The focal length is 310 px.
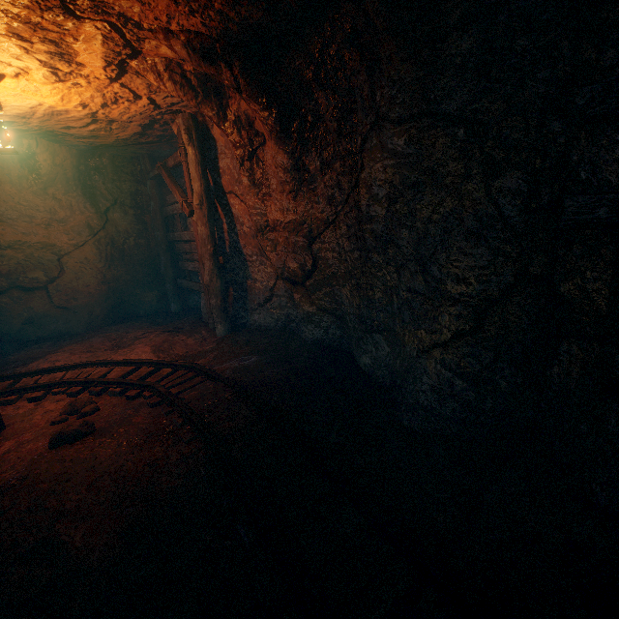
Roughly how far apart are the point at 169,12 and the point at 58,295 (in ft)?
24.8

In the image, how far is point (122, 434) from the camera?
3.73 meters

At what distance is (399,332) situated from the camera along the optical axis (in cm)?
403

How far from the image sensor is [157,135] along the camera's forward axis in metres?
7.11

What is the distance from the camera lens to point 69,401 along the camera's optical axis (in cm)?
454

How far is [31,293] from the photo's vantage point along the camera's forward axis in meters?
7.82

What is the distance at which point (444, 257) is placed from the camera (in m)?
3.27

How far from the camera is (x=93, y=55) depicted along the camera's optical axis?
3.92 m

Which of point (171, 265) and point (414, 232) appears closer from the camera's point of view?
point (414, 232)

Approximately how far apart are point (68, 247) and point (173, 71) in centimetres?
597

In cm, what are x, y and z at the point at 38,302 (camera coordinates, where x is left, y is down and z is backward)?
(693, -19, -790)

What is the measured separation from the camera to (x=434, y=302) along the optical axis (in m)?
3.47

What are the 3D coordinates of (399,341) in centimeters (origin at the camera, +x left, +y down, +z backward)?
(-118, 42, -404)

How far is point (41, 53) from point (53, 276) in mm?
5764

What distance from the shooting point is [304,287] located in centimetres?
569

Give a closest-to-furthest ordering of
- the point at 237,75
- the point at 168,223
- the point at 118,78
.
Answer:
the point at 237,75
the point at 118,78
the point at 168,223

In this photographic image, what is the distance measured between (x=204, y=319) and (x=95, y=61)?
5.33m

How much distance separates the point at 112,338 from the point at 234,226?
152 inches

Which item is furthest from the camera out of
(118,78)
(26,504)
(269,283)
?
(269,283)

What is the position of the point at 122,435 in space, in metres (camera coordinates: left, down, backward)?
(2.24, 1.51, -3.70)

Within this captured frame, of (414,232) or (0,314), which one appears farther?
(0,314)

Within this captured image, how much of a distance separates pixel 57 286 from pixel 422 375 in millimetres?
9102

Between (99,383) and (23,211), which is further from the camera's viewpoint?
(23,211)
